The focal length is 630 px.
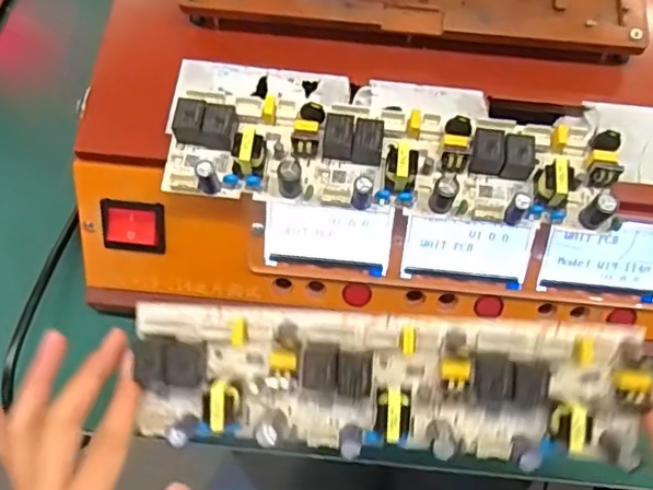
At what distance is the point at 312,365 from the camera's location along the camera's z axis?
29.0 centimetres

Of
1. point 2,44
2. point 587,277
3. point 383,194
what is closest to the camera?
point 383,194

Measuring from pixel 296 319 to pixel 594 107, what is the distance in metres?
0.21

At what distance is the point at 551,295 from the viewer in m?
0.37

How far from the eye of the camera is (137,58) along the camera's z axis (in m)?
0.37

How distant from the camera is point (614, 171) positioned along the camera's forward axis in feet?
1.07

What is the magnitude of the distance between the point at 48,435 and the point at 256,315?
0.11 m

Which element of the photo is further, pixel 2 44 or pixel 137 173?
pixel 2 44

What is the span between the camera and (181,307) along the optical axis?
12.20 inches

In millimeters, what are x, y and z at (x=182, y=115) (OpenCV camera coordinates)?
(-76, -69, 335)

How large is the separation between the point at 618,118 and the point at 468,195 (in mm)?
104

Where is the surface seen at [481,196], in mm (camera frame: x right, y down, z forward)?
(83, -26, 336)

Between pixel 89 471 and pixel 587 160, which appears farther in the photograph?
pixel 587 160

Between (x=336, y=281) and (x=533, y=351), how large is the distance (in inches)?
5.05

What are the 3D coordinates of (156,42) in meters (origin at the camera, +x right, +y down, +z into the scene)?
(-0.100, -0.120, 0.374)

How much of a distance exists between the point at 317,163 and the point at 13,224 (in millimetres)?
282

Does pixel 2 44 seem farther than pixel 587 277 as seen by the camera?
Yes

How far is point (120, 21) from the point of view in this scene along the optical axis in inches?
14.88

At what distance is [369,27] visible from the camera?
360 millimetres

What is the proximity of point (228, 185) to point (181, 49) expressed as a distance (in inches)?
3.84

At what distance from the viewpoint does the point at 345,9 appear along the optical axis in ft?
1.18

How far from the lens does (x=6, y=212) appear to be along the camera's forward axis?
489 mm

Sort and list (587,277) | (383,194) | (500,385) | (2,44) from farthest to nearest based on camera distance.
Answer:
(2,44), (587,277), (383,194), (500,385)
